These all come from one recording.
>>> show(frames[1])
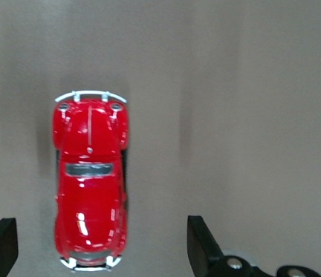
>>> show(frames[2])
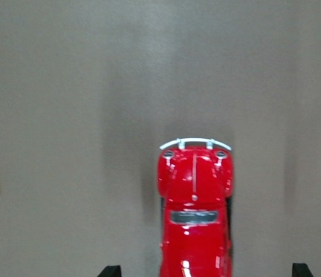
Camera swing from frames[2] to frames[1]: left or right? right
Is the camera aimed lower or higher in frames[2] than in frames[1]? higher
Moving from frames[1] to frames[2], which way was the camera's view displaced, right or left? left
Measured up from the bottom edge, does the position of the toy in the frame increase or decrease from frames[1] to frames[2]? decrease
